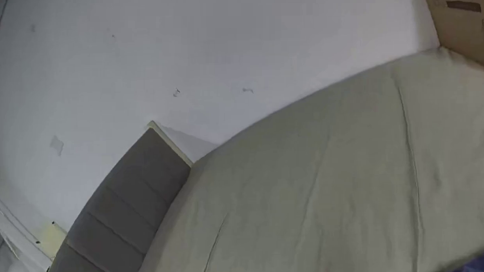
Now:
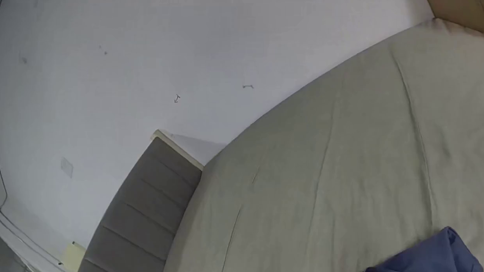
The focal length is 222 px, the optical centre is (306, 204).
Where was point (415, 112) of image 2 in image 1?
[411, 138]
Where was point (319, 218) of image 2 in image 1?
[307, 231]
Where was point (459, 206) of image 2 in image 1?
[444, 234]
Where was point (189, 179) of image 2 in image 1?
[177, 175]
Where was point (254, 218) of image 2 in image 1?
[241, 223]
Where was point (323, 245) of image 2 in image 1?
[309, 258]
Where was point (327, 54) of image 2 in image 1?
[330, 68]
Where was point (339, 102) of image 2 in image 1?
[338, 118]
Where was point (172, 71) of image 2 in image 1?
[175, 64]
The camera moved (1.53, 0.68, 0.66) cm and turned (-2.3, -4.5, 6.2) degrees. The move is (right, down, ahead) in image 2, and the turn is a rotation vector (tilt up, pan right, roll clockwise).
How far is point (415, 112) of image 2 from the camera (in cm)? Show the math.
Same point in image 1: (411, 138)
Lens distortion: too large to triangulate
Estimated depth ≈ 40.6 cm
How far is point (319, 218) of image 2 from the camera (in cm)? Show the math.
Same point in image 1: (307, 231)
Lens distortion: small
With the camera's turn undone = (307, 231) rotated by (2.3, 4.5, -6.2) degrees = (327, 221)
Shift in x = 327 - 319 = 8 px, too small to triangulate
Estimated depth ≈ 41.4 cm
